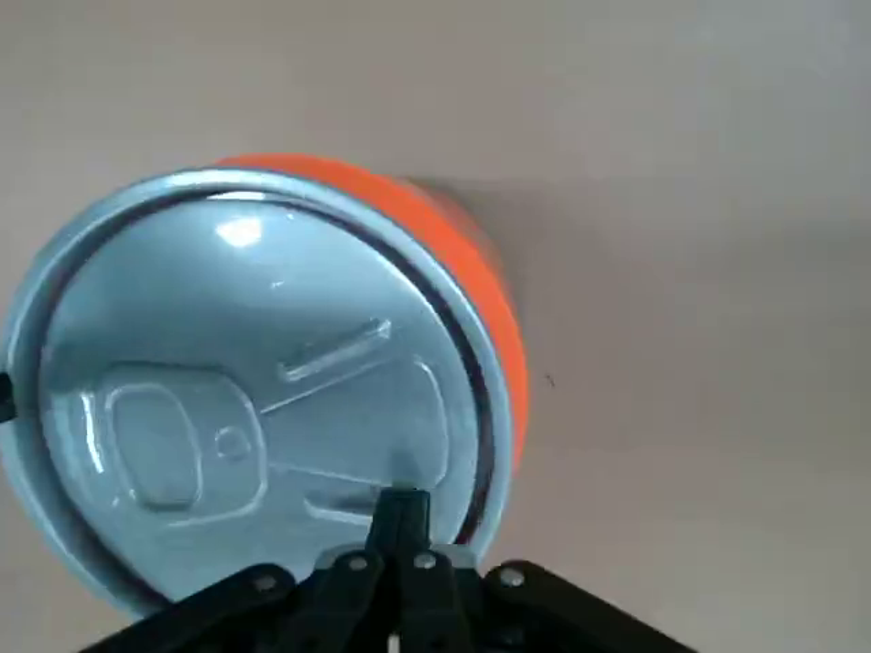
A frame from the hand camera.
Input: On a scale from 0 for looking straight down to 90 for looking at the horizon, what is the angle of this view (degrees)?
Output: About 13°.
